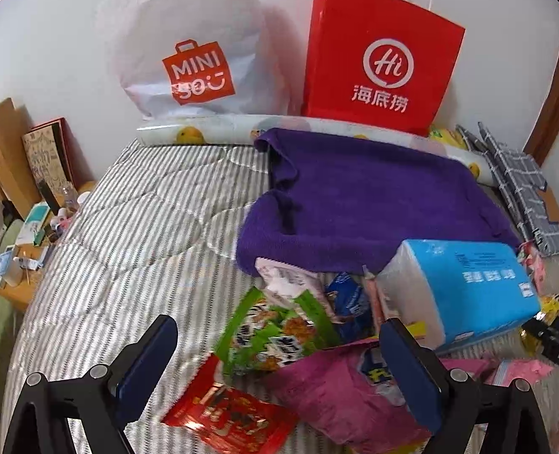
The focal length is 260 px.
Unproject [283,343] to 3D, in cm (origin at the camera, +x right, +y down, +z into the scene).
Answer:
(0.2, 6.6, 13.6)

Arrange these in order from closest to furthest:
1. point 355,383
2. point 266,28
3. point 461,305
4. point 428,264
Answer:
point 355,383
point 461,305
point 428,264
point 266,28

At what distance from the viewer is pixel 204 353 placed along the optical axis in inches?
6.38

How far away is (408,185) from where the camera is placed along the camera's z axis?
0.338 meters

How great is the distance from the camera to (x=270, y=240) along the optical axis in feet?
0.649

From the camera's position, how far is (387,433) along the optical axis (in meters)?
0.088

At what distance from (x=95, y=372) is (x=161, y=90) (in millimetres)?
377

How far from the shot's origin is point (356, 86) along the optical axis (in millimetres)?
355

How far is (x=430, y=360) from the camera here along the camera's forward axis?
6.8 cm

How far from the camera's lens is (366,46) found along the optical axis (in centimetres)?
30.3

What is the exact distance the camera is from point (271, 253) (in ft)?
0.657

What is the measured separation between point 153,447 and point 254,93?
408mm

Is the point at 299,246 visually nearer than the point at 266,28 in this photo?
Yes

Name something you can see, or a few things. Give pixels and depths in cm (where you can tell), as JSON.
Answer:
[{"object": "purple-pink packet", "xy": [349, 394], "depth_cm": 10.3}, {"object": "blue tissue pack", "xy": [461, 289], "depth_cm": 14.8}, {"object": "red paper bag", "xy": [381, 57], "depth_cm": 31.4}, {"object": "cluttered nightstand", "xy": [24, 250]}, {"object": "purple towel", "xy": [357, 195], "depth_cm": 30.3}, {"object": "green packet", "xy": [272, 331], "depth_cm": 13.8}]

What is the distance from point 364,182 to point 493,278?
0.677 ft

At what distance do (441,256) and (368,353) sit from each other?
104 mm

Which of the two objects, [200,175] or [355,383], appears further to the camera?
[200,175]

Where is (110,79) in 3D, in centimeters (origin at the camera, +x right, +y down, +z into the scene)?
(-35.3, -32.3, 39.7)
